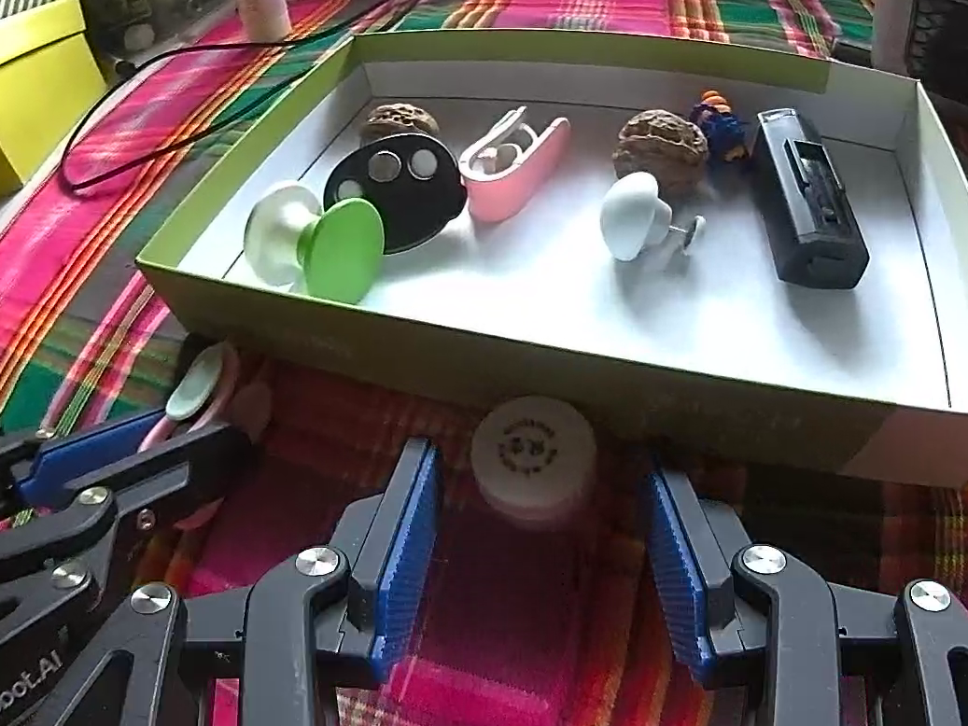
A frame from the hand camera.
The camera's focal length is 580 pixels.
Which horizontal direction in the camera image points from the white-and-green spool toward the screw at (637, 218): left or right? Right.
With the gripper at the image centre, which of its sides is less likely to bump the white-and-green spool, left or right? Right.
